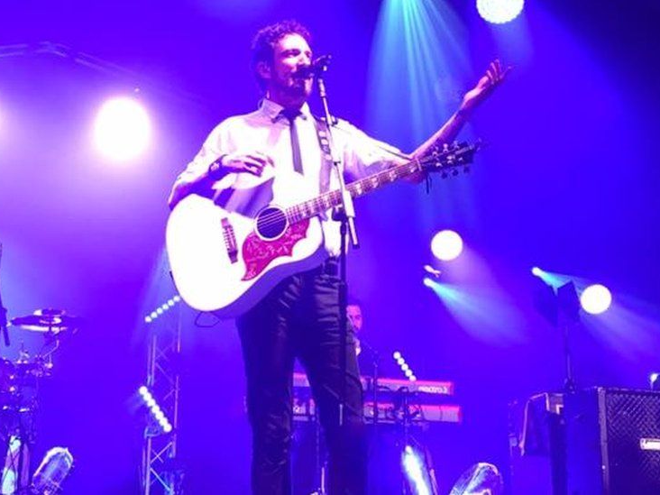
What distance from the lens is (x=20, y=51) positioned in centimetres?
1028

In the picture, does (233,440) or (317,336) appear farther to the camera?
(233,440)

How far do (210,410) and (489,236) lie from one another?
4.74 m

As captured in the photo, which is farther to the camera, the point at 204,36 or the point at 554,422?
the point at 204,36

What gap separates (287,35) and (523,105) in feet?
21.9

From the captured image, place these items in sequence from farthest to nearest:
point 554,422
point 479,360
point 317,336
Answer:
1. point 479,360
2. point 554,422
3. point 317,336

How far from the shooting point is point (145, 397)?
9466 mm

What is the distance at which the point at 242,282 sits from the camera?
3458 millimetres

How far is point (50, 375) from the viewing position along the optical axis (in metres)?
8.63

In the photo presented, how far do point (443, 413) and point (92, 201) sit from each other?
21.9 ft

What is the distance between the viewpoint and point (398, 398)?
8793 millimetres

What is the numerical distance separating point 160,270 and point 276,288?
832 cm

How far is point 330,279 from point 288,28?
1379 millimetres

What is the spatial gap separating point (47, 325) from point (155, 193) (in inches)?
178

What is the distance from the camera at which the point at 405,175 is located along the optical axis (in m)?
3.80

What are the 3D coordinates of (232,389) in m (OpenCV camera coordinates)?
(-1.21, 1.77, 9.52)

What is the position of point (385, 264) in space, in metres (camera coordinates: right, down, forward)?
(0.86, 0.27, 11.82)

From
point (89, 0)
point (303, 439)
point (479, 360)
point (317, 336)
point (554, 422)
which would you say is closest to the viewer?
point (317, 336)

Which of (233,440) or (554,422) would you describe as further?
(233,440)

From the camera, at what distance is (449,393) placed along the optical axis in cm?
944

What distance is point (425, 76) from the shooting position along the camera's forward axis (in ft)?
32.8

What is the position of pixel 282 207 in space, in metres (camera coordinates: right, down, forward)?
(-0.22, -0.19, 3.60)

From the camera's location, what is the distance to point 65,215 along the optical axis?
12.5m
